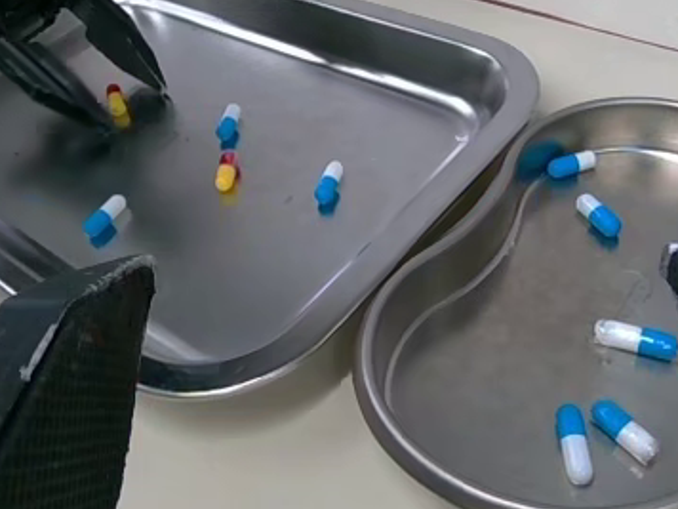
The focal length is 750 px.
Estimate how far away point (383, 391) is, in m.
0.217
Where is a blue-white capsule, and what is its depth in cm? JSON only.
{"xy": [572, 426], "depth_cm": 20.8}
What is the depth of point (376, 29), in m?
0.353
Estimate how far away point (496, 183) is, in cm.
26.3
